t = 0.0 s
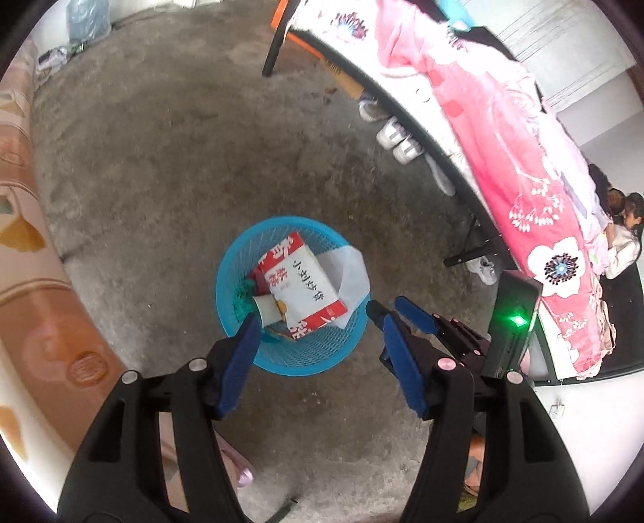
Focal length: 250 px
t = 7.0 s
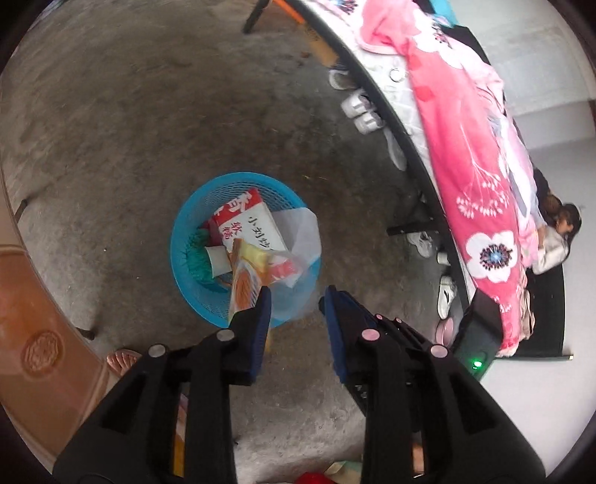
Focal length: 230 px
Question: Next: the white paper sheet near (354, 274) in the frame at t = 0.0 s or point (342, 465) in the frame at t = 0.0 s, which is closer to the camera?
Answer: The white paper sheet near (354, 274) in the frame at t = 0.0 s.

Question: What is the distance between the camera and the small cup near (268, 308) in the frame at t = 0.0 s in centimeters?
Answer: 47.0 cm.

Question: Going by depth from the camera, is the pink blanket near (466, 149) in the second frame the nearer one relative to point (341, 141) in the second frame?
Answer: Yes.

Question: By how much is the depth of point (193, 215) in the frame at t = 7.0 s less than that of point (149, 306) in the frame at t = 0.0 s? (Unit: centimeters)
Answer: 11.5 cm.

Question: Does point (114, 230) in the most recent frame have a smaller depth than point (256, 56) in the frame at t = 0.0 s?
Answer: Yes.

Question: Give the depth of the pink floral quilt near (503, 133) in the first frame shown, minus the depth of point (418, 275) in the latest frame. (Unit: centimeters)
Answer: -61.5 cm.

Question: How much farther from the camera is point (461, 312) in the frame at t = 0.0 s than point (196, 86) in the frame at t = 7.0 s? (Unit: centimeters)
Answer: 34.3 cm.

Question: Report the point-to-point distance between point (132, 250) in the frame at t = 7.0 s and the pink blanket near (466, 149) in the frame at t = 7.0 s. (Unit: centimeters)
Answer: 86.4 cm.

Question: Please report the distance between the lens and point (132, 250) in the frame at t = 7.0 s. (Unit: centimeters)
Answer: 41.4 cm.

